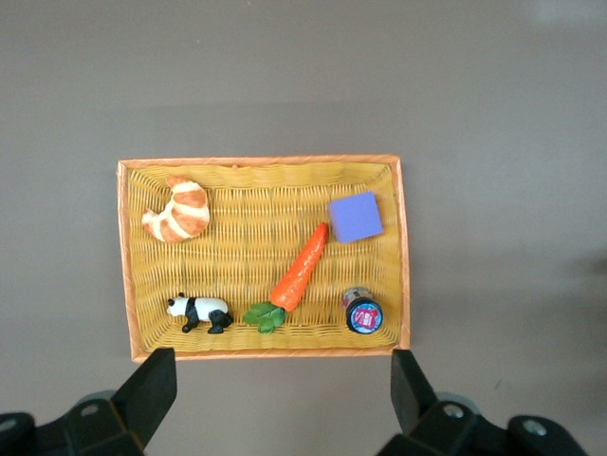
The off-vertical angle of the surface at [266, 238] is 89°.
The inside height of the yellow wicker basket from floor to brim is 2.5 inches.
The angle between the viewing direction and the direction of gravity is 2°.
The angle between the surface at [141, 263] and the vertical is 20°.
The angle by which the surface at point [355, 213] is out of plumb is 89°.
